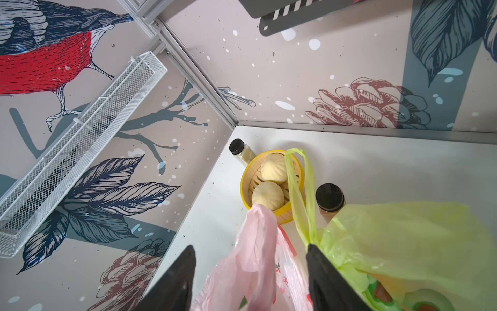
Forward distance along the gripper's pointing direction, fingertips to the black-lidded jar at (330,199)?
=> 0.166 m.
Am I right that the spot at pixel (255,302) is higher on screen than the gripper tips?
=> No.
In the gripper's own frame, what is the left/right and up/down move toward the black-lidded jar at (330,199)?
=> Right 0.132 m, then down 0.104 m.
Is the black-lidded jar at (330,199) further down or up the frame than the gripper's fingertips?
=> Up.
